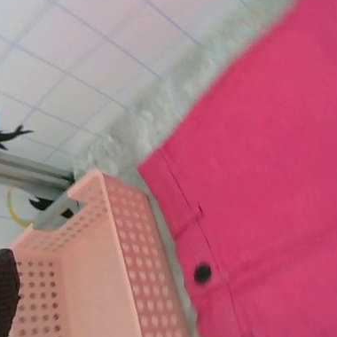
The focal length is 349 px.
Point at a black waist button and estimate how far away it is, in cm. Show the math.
Location: (202, 272)
Edge pixels: (202, 262), (202, 285)
Size in the image = 285 - 262 = 23 px
Physical size: about 2.3 cm
Depth = focal length * physical size / size in the image = 349 * 2.3 / 23 = 34.9 cm
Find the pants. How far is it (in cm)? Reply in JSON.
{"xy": [322, 108], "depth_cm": 34.1}
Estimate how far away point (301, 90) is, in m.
0.361
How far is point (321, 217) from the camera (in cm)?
31.2
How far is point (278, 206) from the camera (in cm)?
34.1
